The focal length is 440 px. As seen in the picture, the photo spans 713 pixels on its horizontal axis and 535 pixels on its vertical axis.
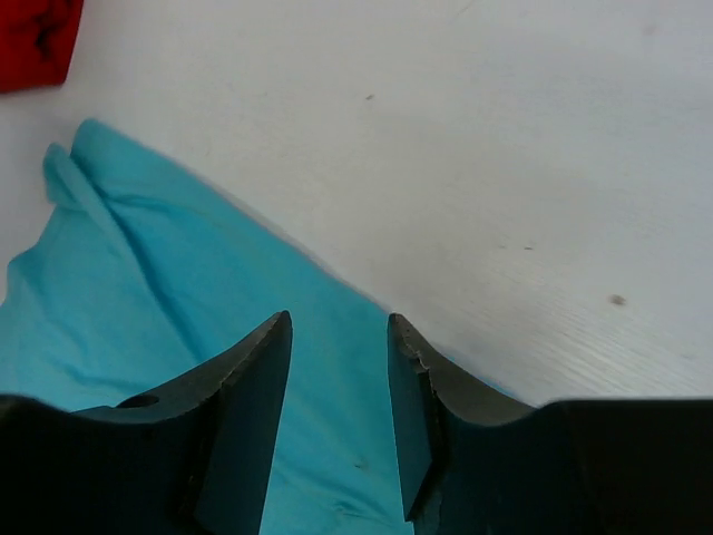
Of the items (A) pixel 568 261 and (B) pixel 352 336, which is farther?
(B) pixel 352 336

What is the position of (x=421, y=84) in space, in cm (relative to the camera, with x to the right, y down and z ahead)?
(4.4, -13.0, 29.6)

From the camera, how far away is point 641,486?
0.101 feet

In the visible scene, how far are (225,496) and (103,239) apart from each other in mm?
369

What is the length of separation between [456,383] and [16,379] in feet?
1.509

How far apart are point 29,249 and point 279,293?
0.271 m

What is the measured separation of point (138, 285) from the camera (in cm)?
35.9

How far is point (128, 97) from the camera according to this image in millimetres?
393

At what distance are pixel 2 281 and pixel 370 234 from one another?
14.72 inches

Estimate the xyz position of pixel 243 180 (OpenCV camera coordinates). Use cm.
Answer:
(-8.8, -7.3, 33.8)

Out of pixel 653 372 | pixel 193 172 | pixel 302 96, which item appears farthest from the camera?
pixel 193 172

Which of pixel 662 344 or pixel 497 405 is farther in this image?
pixel 662 344

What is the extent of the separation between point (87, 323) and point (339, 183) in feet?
0.833

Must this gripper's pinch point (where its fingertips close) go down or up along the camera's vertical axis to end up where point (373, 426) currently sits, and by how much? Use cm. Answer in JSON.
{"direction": "down", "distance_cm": 8.1}

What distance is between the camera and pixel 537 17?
27.4 cm

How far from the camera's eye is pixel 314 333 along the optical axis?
0.989ft

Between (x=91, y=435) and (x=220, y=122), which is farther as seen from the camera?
(x=220, y=122)

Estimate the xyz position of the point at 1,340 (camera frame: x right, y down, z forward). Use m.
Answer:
(-0.336, 0.063, 0.408)

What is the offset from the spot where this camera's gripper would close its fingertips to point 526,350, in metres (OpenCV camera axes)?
(0.106, 0.028, 0.107)

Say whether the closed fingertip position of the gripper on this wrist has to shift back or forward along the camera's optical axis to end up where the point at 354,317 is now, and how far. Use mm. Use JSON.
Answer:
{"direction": "forward", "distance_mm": 144}

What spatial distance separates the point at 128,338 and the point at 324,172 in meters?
0.212

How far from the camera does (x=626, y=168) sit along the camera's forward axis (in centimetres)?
24.8

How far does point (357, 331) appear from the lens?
29.2 centimetres

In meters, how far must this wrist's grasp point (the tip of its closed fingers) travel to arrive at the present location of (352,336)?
0.145

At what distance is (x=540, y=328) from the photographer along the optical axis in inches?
10.03

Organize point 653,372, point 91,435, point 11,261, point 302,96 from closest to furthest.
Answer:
point 91,435 < point 653,372 < point 302,96 < point 11,261

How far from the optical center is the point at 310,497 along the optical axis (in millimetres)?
288
